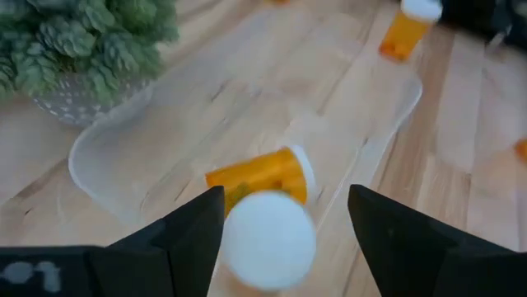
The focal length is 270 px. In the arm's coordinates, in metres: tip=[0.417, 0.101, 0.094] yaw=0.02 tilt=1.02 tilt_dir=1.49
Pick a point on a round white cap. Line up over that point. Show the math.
Round white cap: at (269, 233)
Spot straight below the gripper: (278, 222)
Gap right in the picture ~ -0.004 m
Gap up in the picture ~ -0.006 m
Picture right, in the arm's axes = (cos(yaw), sin(yaw)) = (cos(0.02), sin(0.02)) = (1.000, 0.020)
Picture up, in the arm's axes = (-sin(yaw), cos(yaw)) = (-0.020, 1.000)
Move = gap right * picture right + gap up * picture up = -0.004 * (1.000, 0.020) + (-0.006) * (-0.020, 1.000) = (-0.004, -0.006) m
Target = tip + move = (0.417, 0.101) + (-0.004, -0.006) = (0.413, 0.095) m
Distance to move = sqrt((-0.004)**2 + (-0.006)**2) = 0.007 m
Lined up already (within 0.02 m)? 0.007 < 0.02, so yes
